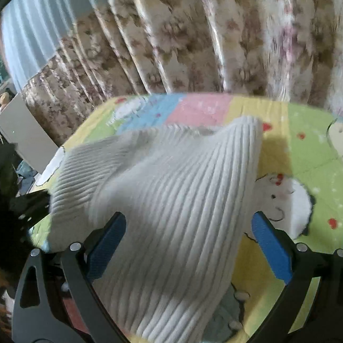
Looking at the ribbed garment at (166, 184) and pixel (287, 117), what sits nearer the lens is the ribbed garment at (166, 184).
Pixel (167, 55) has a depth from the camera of 441 millimeters.
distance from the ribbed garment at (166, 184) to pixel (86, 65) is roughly 821 millimeters
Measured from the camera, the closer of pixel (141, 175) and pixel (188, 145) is pixel (141, 175).
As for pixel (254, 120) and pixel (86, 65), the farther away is pixel (86, 65).
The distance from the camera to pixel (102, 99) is 787 millimeters.
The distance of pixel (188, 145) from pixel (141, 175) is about 70 millimeters.
